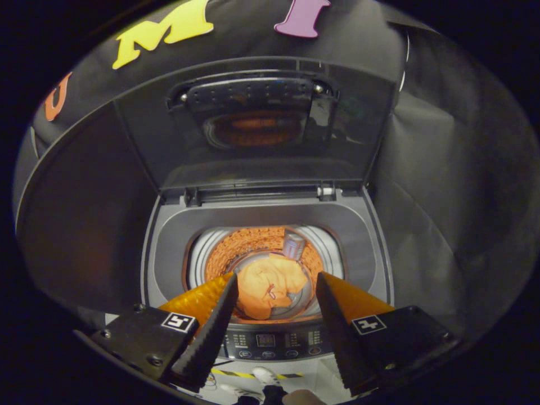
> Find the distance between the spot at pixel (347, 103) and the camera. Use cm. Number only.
17.8
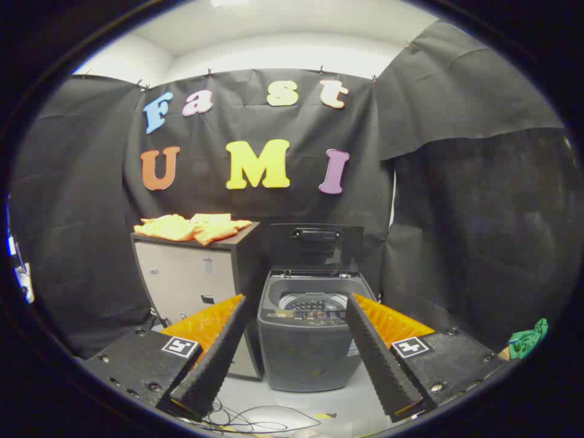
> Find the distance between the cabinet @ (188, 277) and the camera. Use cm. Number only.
50.2
